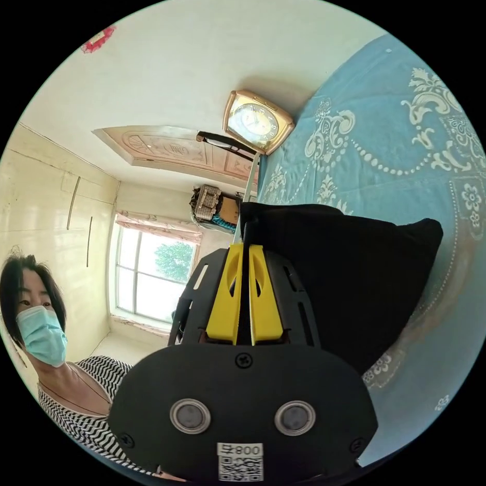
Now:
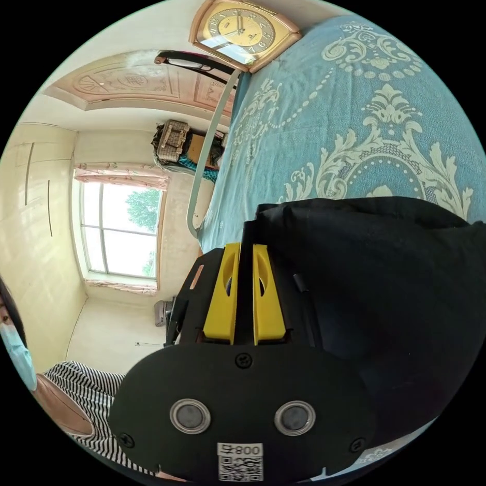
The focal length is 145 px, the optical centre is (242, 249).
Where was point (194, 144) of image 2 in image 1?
[225, 206]
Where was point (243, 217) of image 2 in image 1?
hidden
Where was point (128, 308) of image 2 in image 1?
[150, 348]
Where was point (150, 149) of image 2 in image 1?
[188, 208]
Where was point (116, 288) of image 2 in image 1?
[142, 328]
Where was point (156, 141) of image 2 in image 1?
[193, 202]
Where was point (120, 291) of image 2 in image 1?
[145, 331]
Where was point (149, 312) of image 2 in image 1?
hidden
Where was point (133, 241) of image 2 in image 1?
[165, 287]
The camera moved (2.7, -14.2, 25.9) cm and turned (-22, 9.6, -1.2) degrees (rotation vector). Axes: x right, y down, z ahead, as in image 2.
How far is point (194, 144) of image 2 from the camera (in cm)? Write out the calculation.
In image 1: (225, 206)
Lens distortion: too large to triangulate
Depth by eye ~ 177.1 cm
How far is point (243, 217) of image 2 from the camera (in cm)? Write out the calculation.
In image 1: hidden, so can't triangulate
Depth by eye ~ 36.5 cm
